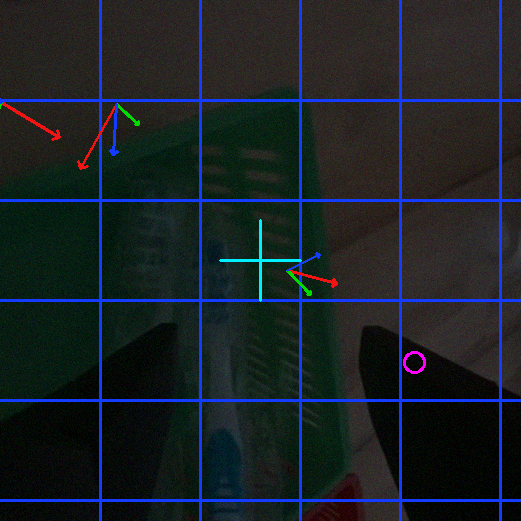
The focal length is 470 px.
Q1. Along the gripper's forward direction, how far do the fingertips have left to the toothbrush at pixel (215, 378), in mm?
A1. 36

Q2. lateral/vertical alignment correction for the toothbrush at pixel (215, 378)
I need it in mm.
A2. 17 to the left, 34 down

